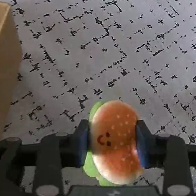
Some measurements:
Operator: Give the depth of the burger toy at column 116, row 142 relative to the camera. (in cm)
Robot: 13.2 cm
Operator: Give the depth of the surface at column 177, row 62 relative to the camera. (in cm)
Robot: 28.8 cm
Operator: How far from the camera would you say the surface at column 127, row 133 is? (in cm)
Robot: 13.4 cm
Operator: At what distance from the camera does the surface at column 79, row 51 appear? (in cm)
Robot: 25.8 cm
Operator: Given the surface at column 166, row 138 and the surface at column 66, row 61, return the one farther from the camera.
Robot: the surface at column 66, row 61
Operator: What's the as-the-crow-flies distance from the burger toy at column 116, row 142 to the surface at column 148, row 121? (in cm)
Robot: 12.8 cm
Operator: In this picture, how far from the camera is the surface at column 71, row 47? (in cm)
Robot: 25.8 cm
